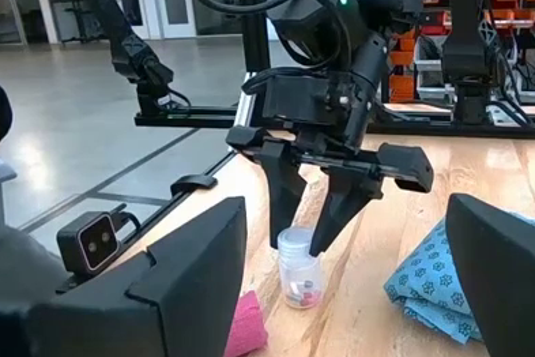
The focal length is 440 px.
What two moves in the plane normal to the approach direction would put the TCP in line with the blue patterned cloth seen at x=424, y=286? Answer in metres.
right: 0.078m / down: 0.160m

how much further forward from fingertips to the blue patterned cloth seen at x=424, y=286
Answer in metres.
0.167m

